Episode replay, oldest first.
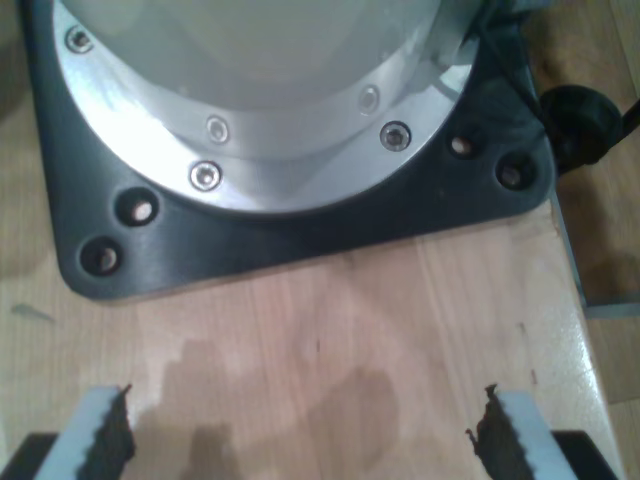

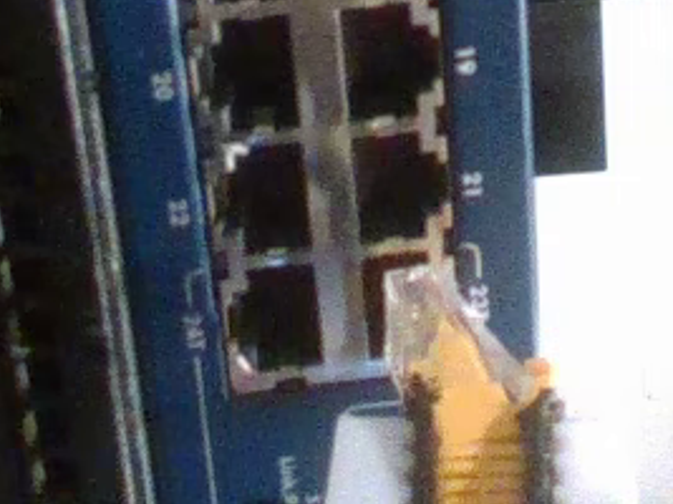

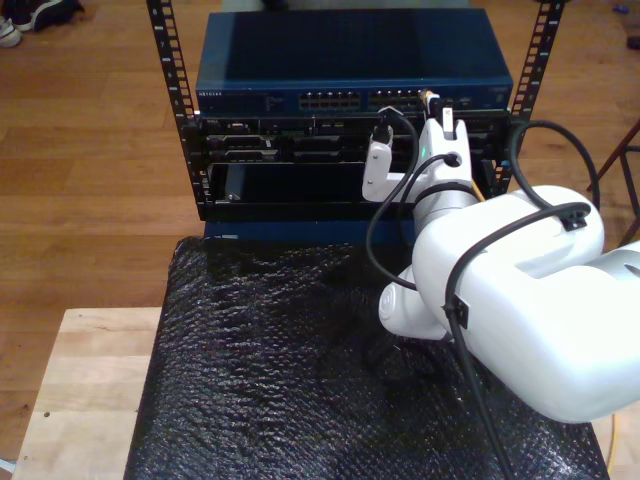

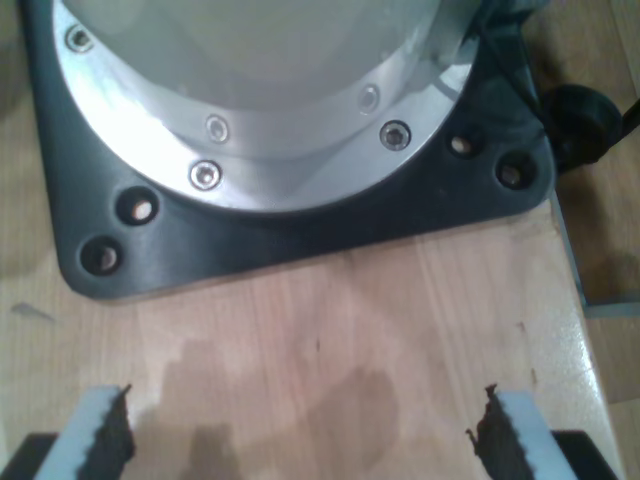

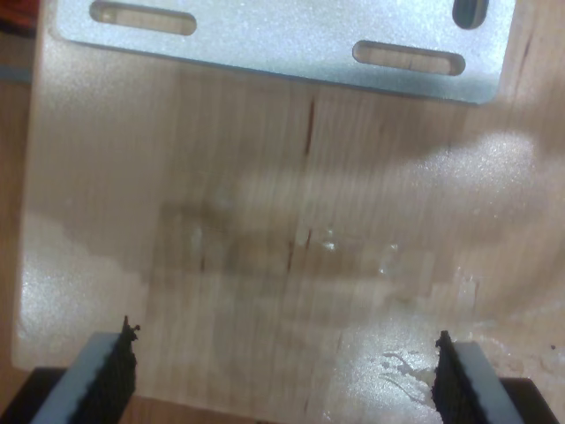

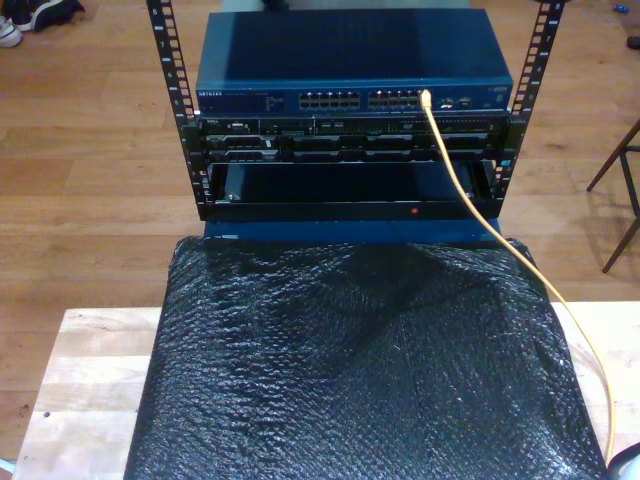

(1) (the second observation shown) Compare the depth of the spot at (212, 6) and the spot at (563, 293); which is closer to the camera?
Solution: the spot at (212, 6)
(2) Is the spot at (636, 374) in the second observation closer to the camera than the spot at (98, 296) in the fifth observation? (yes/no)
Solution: no
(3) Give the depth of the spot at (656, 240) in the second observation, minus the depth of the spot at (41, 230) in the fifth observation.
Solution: 277 centimeters
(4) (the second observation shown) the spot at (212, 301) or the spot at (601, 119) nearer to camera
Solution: the spot at (212, 301)
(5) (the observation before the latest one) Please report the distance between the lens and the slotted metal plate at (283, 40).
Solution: 15 centimeters
